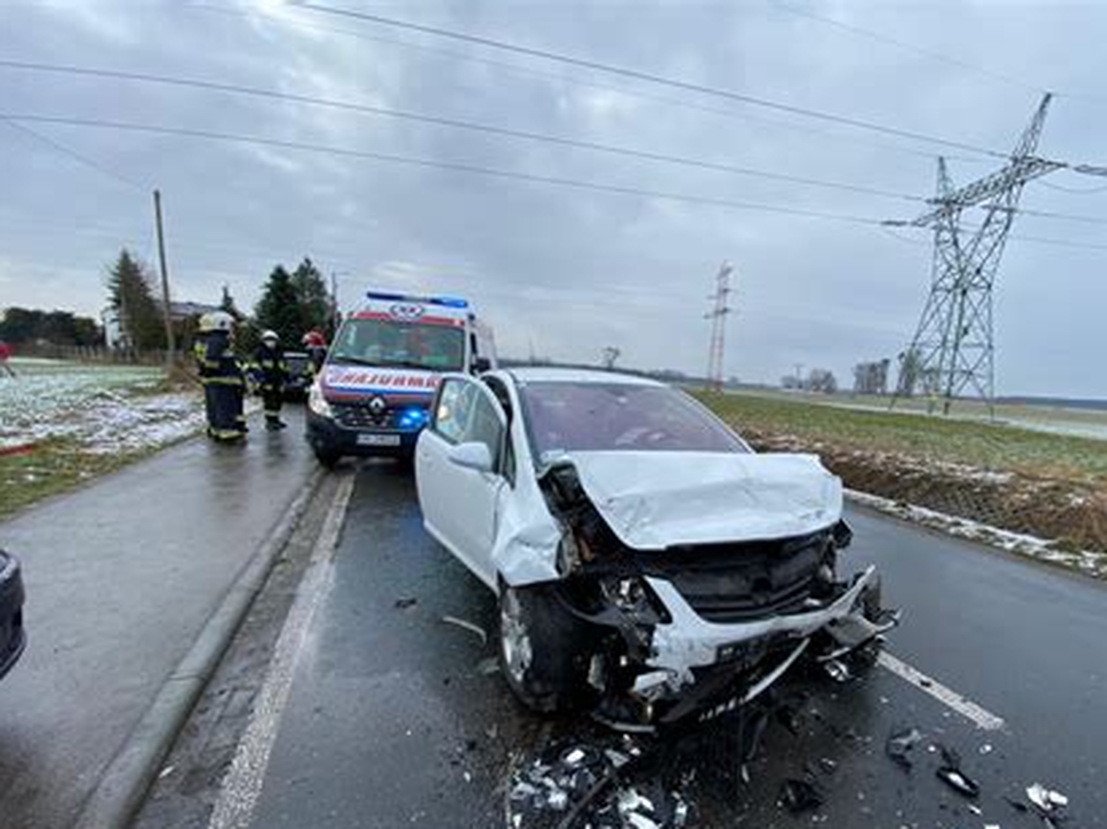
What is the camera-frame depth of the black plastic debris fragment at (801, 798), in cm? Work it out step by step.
Opposite edges: (780, 799), (823, 799)
True span across the line of sight ~ 18.5 cm
Apparent span = 823 - 780 = 43 px
Focal length ~ 620 px
Depth = focal length * true span / apparent span = 620 * 18.5 / 43 = 266.7 cm
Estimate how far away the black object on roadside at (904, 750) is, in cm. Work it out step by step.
Opposite edges: (914, 729), (901, 769)
True span across the line of sight ~ 20.8 cm
Apparent span = sqrt((914 - 901)**2 + (769 - 729)**2) = 42 px
Depth = focal length * true span / apparent span = 620 * 20.8 / 42 = 307.0 cm
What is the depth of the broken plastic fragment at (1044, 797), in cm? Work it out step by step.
Opposite edges: (1025, 789), (1067, 806)
True span across the line of sight ~ 19.9 cm
Apparent span = sqrt((1067 - 1025)**2 + (806 - 789)**2) = 45 px
Depth = focal length * true span / apparent span = 620 * 19.9 / 45 = 274.2 cm
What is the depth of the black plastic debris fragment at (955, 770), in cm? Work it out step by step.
Opposite edges: (940, 745), (975, 799)
True span across the line of sight ~ 29.3 cm
Apparent span = sqrt((975 - 940)**2 + (799 - 745)**2) = 64 px
Depth = focal length * true span / apparent span = 620 * 29.3 / 64 = 283.8 cm
